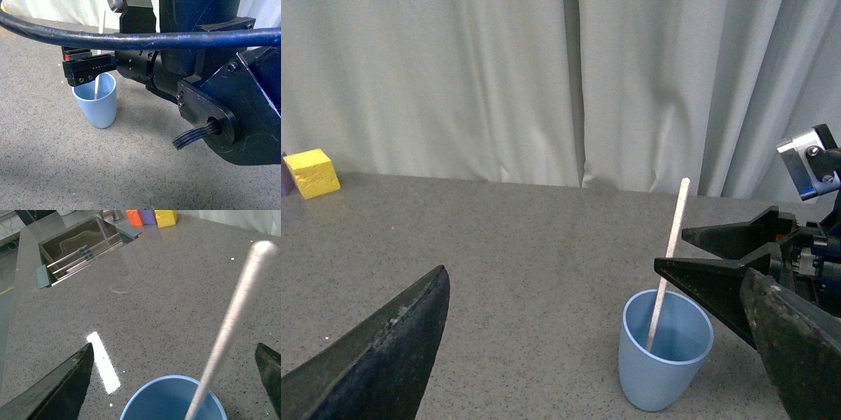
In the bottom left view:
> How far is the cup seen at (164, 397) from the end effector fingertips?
~4.5 in
